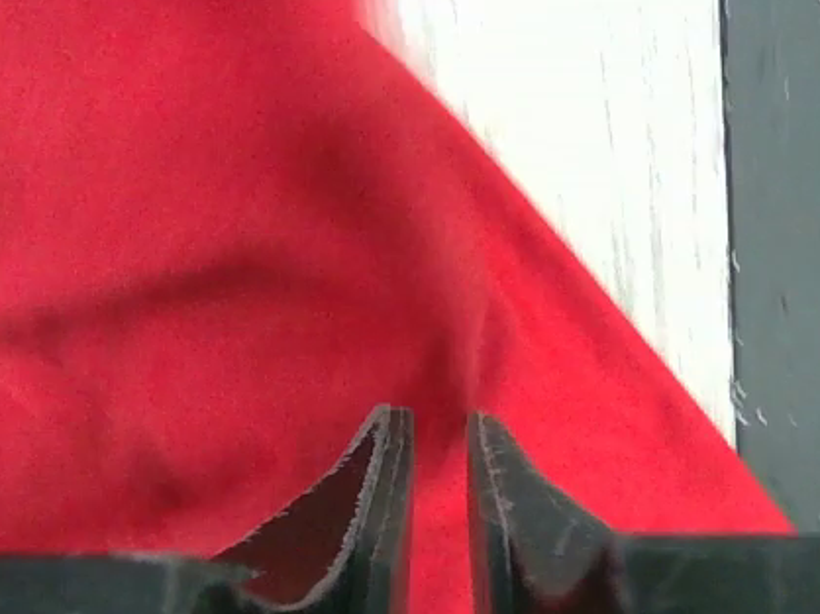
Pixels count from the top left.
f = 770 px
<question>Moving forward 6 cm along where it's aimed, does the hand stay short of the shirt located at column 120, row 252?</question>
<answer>Yes</answer>
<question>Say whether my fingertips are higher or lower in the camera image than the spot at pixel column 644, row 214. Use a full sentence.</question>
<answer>The fingertips are lower in the camera image.</answer>
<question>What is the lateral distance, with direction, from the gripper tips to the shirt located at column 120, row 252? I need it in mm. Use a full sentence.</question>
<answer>The side-to-side move that centers the gripper on the shirt located at column 120, row 252 is 95 mm to the left.</answer>
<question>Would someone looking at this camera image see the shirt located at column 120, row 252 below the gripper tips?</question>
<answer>No.</answer>
